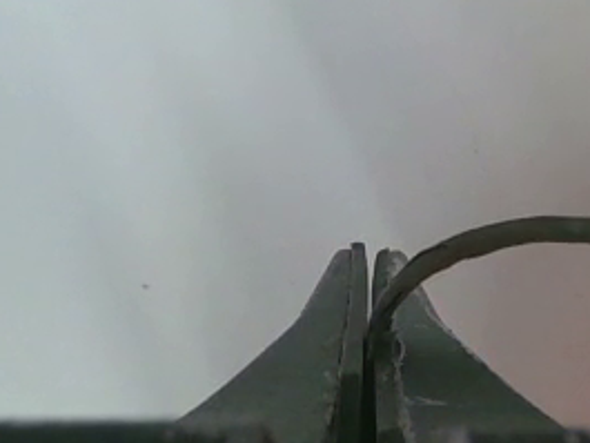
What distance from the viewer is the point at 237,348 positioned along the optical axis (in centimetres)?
42.7

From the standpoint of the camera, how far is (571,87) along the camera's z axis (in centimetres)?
40.1

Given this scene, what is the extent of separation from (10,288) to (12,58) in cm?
11.6

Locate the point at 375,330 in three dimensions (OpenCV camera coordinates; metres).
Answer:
(0.010, 0.013, 0.103)

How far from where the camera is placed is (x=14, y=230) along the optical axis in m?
0.45

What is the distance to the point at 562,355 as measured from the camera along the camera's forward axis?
0.40 meters

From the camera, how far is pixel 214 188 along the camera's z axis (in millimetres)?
432

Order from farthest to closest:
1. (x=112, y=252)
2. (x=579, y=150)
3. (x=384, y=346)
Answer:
(x=112, y=252) > (x=579, y=150) > (x=384, y=346)

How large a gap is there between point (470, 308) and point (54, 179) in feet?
0.71

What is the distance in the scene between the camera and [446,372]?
89 millimetres

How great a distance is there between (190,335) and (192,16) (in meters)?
0.16

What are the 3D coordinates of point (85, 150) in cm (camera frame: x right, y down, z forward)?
(-10.3, -3.6, 44.5)

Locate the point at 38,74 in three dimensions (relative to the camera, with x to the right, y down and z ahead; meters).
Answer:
(-0.129, -0.075, 0.451)

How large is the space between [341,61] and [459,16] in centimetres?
6.1

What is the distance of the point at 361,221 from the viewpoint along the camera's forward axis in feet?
1.37

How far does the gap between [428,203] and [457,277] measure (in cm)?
3.7

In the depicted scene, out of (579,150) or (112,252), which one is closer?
(579,150)

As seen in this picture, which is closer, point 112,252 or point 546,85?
point 546,85

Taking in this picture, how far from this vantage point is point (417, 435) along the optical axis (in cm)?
7.1

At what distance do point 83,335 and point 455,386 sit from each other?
377 millimetres

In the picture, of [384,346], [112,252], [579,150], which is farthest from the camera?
[112,252]

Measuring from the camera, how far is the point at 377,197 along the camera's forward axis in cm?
41.6

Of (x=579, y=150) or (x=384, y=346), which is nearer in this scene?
(x=384, y=346)
